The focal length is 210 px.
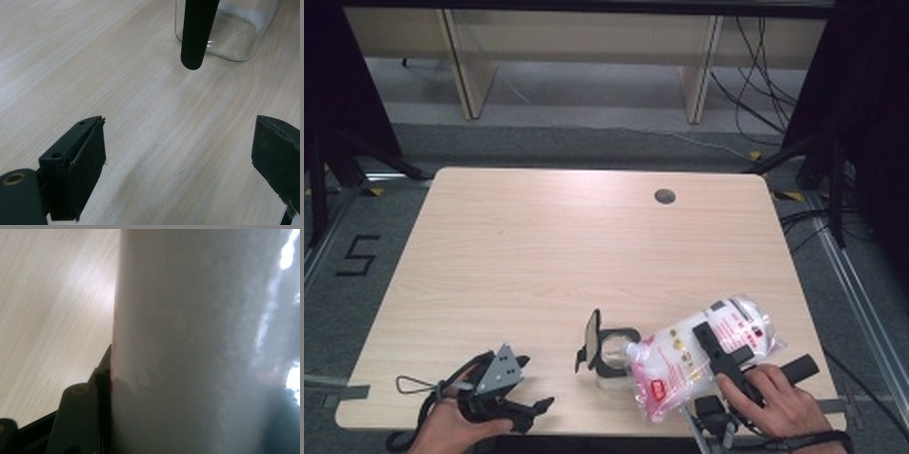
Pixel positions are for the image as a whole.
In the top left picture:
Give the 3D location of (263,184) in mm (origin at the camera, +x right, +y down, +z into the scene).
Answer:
(67, 43, 118)

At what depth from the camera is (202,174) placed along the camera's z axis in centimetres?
12.4

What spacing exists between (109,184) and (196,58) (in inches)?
3.79

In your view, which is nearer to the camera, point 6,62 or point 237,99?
point 237,99

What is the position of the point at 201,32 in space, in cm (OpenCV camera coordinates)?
(3.0, -4.6, 11.9)

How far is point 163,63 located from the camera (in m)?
0.172

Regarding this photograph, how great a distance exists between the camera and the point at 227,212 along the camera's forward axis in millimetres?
112

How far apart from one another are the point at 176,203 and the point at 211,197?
0.068 ft

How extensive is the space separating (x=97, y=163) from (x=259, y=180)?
9.4 centimetres

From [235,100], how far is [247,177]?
0.056 meters

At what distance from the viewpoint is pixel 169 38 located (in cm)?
18.7

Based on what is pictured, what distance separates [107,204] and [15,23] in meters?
0.203

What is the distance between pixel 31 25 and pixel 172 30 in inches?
5.52

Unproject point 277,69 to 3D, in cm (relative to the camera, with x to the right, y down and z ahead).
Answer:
(10.3, -3.5, 16.0)

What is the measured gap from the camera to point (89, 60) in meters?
0.181

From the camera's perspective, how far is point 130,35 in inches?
7.63

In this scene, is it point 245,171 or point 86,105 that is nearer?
point 245,171

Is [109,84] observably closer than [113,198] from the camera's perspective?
No

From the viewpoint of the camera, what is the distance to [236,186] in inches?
4.67

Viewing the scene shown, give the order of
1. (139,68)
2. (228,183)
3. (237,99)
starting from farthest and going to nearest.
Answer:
(139,68), (237,99), (228,183)

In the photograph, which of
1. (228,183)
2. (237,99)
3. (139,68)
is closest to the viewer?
(228,183)

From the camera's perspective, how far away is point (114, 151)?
13.7 cm

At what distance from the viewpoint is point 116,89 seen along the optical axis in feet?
0.534
